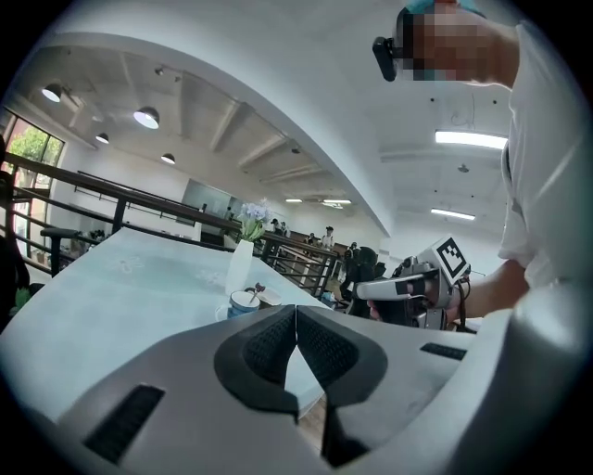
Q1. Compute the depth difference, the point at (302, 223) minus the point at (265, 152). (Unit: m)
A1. I'd say 2.44 m.

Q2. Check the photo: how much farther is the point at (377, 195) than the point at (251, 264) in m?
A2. by 2.00 m

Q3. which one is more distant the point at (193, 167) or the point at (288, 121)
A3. The point at (193, 167), by depth.

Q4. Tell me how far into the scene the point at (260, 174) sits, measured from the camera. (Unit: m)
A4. Depth: 5.92 m.

